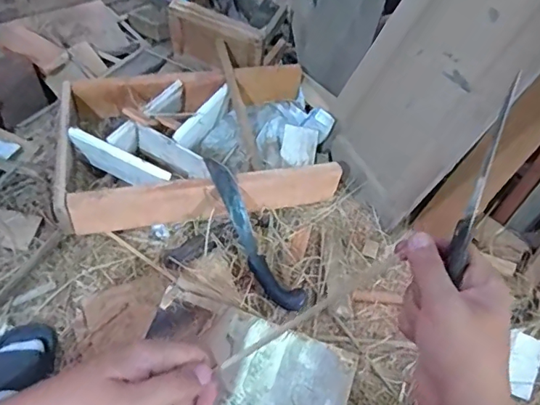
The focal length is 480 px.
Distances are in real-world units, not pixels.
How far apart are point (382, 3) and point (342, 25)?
0.112 metres

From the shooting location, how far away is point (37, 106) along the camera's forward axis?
1.288 meters

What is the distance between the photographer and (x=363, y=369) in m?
0.928

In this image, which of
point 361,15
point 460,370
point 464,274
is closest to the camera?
point 460,370

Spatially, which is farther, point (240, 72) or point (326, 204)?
point (240, 72)

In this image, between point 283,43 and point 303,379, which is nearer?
point 303,379

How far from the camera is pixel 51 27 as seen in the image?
4.595 feet

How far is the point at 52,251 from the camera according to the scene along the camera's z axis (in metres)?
1.007

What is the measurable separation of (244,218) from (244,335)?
33.5 cm

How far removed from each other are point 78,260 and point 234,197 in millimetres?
350

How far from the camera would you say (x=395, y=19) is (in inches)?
42.39

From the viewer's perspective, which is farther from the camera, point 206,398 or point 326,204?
point 326,204

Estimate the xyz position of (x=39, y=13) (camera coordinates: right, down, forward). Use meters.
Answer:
(-0.685, -0.562, 1.435)

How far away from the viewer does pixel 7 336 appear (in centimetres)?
89.1

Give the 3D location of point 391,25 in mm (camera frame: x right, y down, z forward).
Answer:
(274, -399, 1087)

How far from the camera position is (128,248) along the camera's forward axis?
3.346ft

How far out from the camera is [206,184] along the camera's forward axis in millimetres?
1030

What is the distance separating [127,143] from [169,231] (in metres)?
0.225

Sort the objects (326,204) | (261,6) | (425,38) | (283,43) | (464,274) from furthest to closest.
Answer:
(261,6) > (283,43) > (326,204) > (425,38) > (464,274)

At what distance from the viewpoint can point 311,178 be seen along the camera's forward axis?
109.8 centimetres

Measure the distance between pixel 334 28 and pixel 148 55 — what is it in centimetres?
52.4

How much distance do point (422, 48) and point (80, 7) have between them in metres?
1.015

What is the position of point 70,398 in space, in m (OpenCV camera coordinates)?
(-0.126, 0.123, 0.304)
